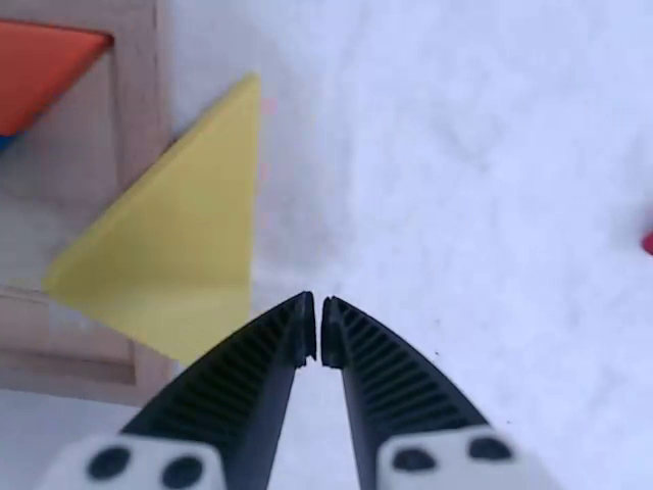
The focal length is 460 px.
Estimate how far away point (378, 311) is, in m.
0.149
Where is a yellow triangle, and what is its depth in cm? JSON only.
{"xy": [157, 271], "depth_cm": 13.9}
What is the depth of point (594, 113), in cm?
11.7
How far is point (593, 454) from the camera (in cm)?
16.9
